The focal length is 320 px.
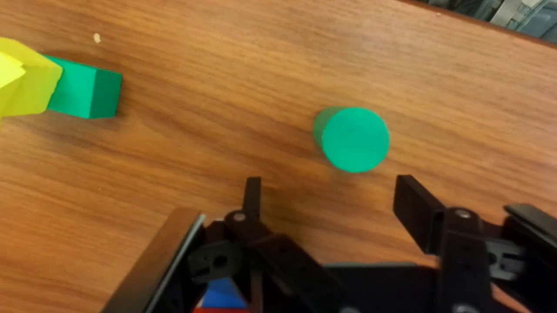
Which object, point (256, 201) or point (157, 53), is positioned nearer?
point (256, 201)

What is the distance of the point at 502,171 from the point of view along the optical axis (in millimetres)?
208

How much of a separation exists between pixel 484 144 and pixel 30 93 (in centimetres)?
26.6

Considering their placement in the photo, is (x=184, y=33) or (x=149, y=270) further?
(x=184, y=33)

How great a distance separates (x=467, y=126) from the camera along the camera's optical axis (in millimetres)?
203

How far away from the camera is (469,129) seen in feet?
0.668

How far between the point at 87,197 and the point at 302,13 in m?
0.195

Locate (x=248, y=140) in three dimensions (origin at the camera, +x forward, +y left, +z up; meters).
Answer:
(0.215, 0.021, 0.012)

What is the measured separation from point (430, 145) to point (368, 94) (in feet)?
0.174

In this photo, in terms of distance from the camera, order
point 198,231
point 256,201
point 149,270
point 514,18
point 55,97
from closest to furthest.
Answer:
1. point 149,270
2. point 198,231
3. point 256,201
4. point 55,97
5. point 514,18

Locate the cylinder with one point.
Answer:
(351,140)

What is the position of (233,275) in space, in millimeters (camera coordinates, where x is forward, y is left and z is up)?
(118, 17, -44)

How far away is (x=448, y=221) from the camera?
0.380 ft

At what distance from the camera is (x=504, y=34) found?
19.2cm

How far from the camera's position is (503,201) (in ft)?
0.694

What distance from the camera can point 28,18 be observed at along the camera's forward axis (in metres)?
0.205

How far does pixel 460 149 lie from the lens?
0.679ft

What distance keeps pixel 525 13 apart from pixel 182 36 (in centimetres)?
50.7
